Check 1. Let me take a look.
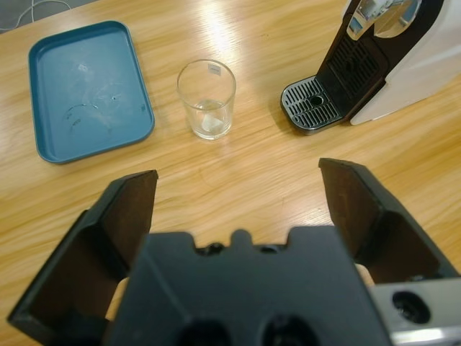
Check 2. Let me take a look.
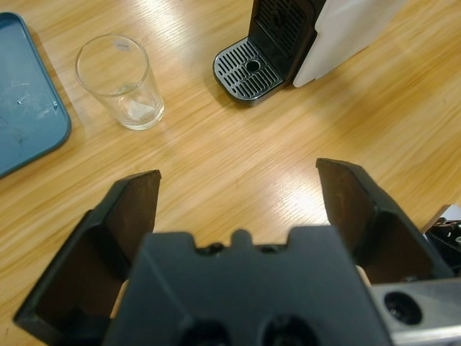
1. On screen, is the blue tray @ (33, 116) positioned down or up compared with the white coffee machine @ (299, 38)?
down
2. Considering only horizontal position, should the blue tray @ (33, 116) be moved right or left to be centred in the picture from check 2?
right
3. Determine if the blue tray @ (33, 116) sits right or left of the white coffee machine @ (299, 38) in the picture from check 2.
left
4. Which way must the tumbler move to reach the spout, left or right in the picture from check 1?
right
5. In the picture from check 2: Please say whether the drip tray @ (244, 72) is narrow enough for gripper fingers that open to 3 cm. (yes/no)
no
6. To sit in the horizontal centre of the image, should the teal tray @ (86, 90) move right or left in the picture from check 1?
right
